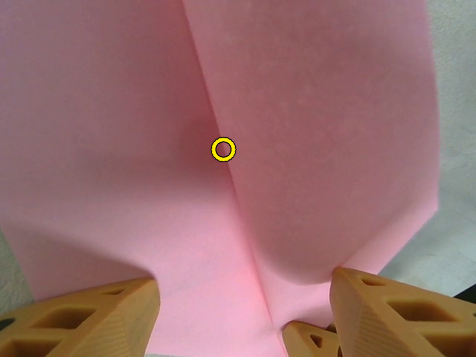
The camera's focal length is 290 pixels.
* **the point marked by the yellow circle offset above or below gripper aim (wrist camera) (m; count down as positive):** -0.046
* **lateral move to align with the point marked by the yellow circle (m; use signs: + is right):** -0.004
